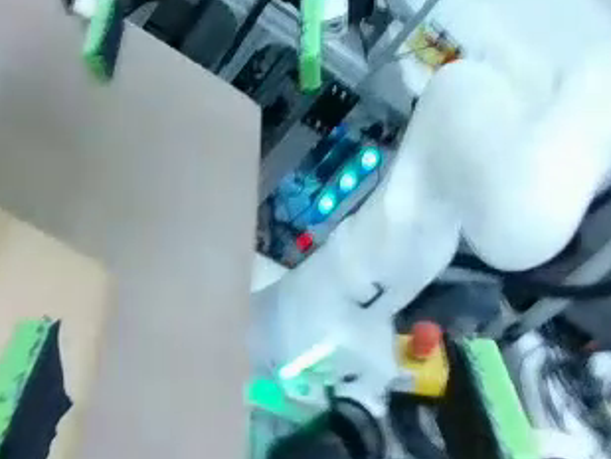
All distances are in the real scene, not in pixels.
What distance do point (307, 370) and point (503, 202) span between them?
31.3cm

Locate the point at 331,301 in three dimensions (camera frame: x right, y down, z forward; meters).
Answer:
(0.028, 0.077, 0.763)

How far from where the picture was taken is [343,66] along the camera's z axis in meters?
1.70

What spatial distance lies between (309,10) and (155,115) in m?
0.47

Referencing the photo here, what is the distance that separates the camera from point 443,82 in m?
0.70

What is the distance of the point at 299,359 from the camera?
2.579 ft

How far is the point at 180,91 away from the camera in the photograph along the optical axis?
2.634ft

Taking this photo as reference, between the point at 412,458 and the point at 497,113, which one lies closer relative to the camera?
the point at 497,113

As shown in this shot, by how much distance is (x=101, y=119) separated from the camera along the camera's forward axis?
2.198 feet

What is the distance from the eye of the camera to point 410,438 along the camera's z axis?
0.91 m

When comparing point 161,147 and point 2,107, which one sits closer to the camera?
point 2,107

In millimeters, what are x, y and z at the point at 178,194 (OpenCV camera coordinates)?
(-120, -33, 677)

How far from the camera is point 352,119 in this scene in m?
2.13

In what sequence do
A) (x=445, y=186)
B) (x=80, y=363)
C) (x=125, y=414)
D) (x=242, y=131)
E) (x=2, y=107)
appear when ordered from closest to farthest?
(x=80, y=363) → (x=125, y=414) → (x=2, y=107) → (x=445, y=186) → (x=242, y=131)

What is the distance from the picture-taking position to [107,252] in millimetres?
566

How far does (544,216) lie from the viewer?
0.58m

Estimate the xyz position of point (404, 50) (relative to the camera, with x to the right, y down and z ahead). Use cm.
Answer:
(25.6, -44.5, 176.5)

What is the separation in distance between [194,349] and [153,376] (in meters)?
0.06

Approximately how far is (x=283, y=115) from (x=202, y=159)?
1195 mm

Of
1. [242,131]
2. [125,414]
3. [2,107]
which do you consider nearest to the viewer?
[125,414]

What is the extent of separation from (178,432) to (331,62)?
131.9cm

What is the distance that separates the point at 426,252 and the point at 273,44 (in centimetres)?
109.6

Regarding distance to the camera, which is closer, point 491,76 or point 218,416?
point 218,416
